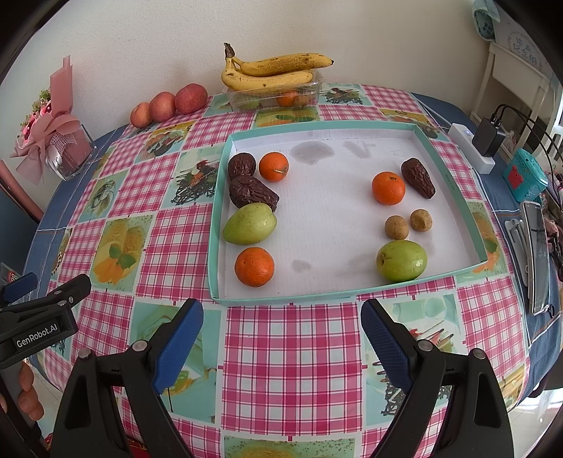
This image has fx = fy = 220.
Spin the picture a full turn in its own plane. Which side of the green fruit seen at (x=251, y=224) is the small round tan-brown fruit seen at (x=396, y=224) on then, right or left?
(a) right
(b) left
a
Counting the small round tan-brown fruit seen at (x=396, y=224) and the dark wrinkled fruit seen at (x=247, y=190), how many lie further right in the image than the dark wrinkled fruit seen at (x=247, y=190): none or one?
(a) none
(b) one
b
